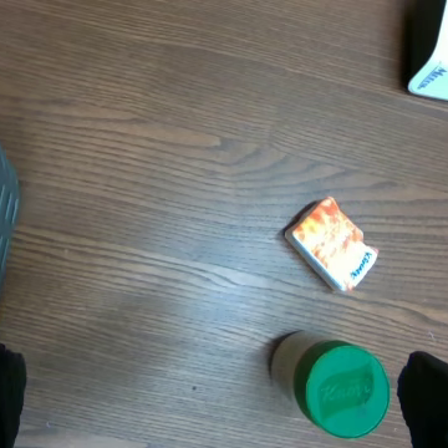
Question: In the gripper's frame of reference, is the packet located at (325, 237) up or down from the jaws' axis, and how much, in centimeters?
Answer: Down 9.7 cm

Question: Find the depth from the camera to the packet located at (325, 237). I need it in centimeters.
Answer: 36.4 cm

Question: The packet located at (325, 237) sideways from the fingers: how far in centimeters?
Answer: Right 10.7 cm

